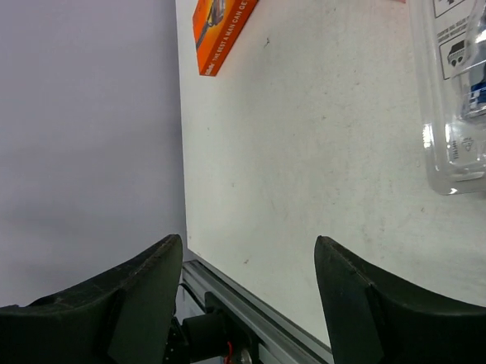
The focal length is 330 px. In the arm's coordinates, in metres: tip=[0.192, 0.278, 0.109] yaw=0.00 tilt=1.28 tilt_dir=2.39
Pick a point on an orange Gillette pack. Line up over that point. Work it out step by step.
Orange Gillette pack: pixel (220, 20)
Going straight down, the gripper lands at: (412, 218)
Gap right in the picture ≈ -0.266 m
Gap up in the picture ≈ 0.191 m
Picture right, in the arm's axes = (cos(yaw), sin(yaw)) = (cos(0.00), sin(0.00)) = (1.000, 0.000)
Picture up, in the arm's axes = (-sin(yaw), cos(yaw)) = (0.000, 1.000)
Move = gap right × picture right + gap up × picture up = -0.266 × (1.000, 0.000) + 0.191 × (0.000, 1.000) = (-0.266, 0.191) m
Target = tip + move = (0.192, 0.278) + (-0.266, 0.191) = (-0.074, 0.469) m
Distance to move = √((-0.266)² + 0.191²) = 0.327 m
Lined up already (within 0.02 m)? 0.327 ≥ 0.02, so no
